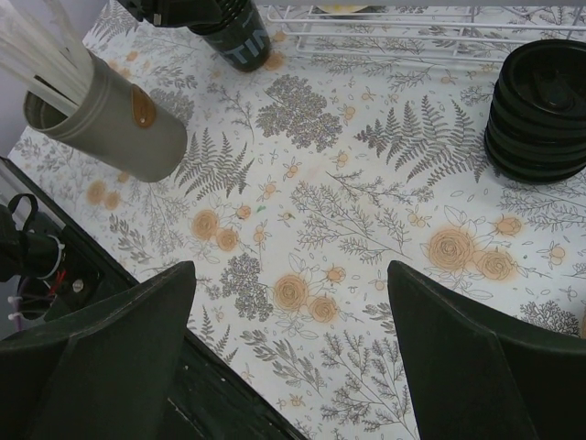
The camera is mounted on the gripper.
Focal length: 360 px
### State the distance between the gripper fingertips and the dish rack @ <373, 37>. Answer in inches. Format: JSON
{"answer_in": 15.5}

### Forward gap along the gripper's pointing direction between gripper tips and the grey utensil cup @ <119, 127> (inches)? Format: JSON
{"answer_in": 10.4}

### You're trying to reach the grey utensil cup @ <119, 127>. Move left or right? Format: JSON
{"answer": "left"}

